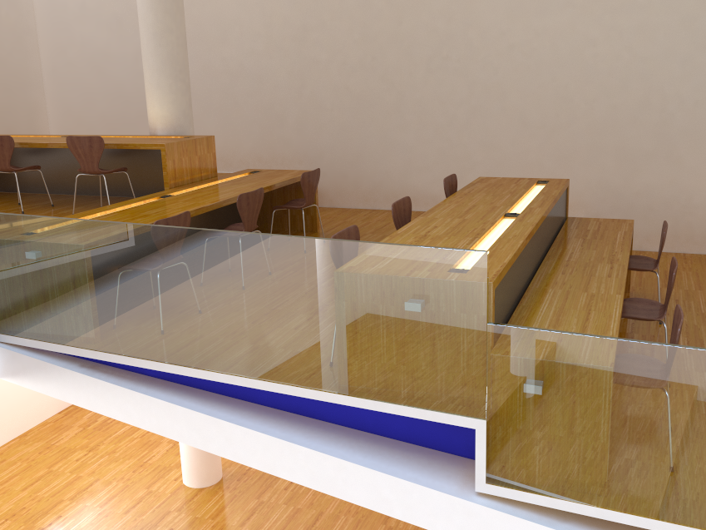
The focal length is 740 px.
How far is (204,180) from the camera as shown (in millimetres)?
6691

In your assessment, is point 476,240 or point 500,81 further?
point 500,81

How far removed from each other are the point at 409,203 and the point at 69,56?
633 cm

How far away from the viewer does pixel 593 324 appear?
3575 millimetres

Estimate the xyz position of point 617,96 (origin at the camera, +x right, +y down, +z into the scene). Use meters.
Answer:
(2.57, -1.64, 7.08)

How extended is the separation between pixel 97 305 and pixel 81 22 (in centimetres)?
626

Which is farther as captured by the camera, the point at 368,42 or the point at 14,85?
the point at 14,85

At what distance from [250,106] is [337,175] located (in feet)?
4.34

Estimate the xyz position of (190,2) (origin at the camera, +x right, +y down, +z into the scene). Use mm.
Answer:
(-1885, -3056, 8550)

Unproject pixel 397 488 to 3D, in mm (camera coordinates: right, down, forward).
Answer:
(214, 1060, 3520)

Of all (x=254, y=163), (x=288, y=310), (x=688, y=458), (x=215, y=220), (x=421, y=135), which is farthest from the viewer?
(x=254, y=163)

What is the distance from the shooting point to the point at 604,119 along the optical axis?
7.18 metres

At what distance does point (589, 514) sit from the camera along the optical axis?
10.4 feet

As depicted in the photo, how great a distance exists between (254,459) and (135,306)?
1.06 meters

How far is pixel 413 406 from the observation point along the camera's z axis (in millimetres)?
3437

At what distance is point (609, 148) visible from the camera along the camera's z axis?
285 inches

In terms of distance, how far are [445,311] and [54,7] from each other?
8.09 m

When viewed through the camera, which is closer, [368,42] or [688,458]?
[688,458]

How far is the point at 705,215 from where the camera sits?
23.1ft

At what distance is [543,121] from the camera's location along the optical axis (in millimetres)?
7405

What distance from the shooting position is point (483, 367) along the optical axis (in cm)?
323

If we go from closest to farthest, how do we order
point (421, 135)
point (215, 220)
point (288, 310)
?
point (288, 310) → point (215, 220) → point (421, 135)

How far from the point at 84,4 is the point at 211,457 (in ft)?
18.6
